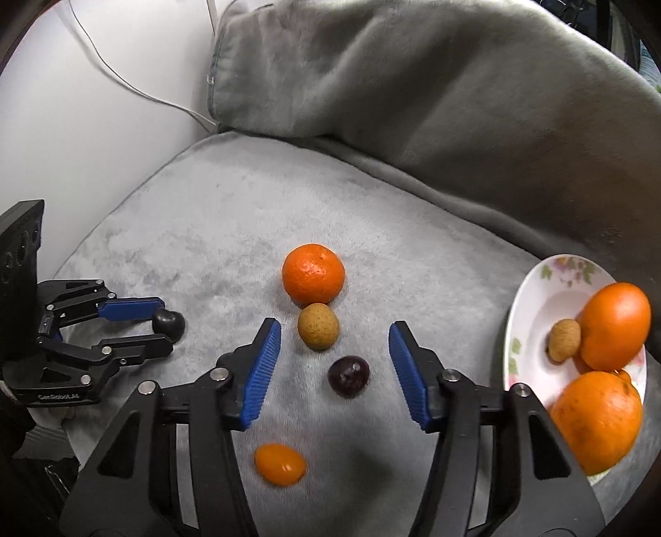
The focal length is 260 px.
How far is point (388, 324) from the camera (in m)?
0.157
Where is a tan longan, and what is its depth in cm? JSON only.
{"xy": [318, 325], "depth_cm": 14.0}
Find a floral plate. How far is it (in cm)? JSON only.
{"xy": [533, 306], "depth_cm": 12.9}
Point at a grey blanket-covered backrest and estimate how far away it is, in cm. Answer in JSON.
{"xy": [413, 83], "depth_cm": 15.9}
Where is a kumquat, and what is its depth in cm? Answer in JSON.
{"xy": [280, 464], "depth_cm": 9.7}
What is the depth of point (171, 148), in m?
0.322
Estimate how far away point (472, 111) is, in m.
0.144
